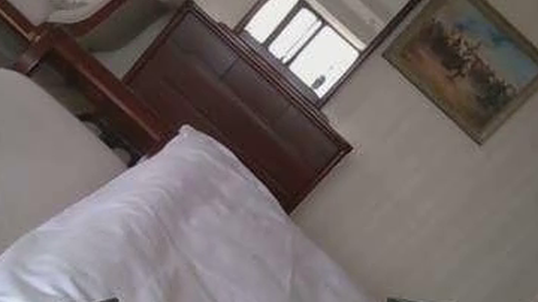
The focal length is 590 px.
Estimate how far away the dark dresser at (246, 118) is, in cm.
309.9
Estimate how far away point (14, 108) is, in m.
1.32
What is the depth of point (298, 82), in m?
3.48
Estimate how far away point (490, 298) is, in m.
3.62
